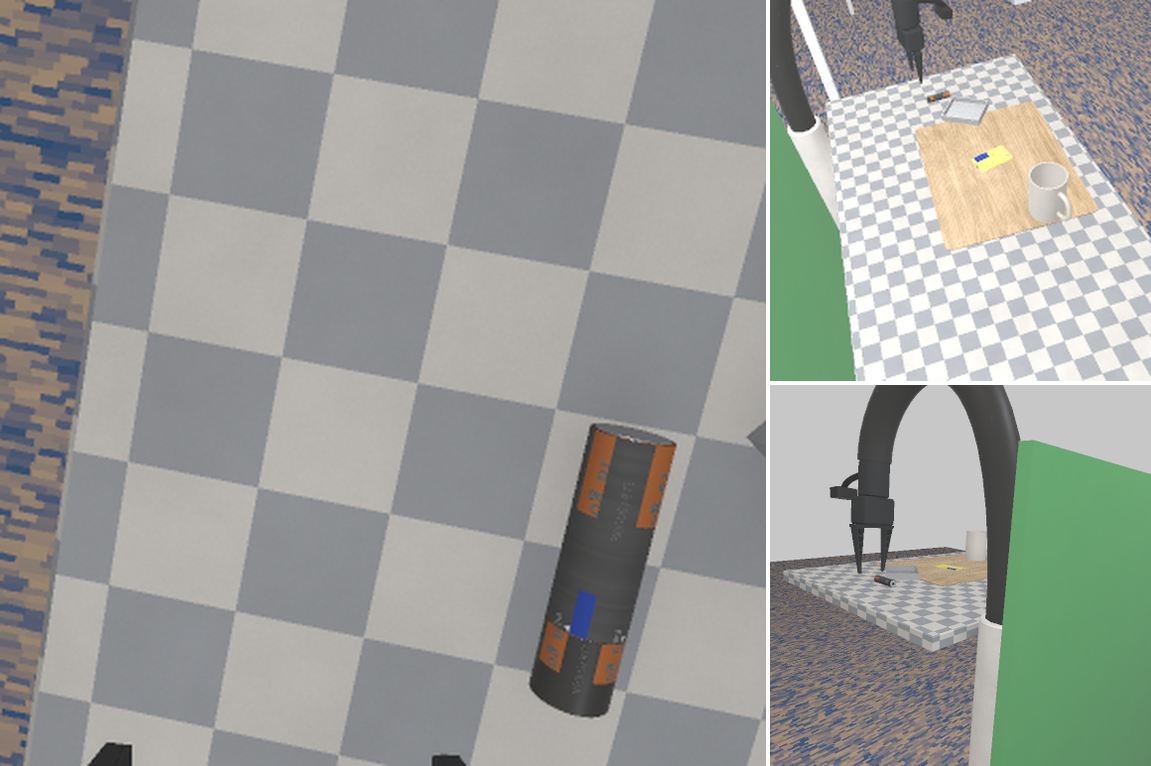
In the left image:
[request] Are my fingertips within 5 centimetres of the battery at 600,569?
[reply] No
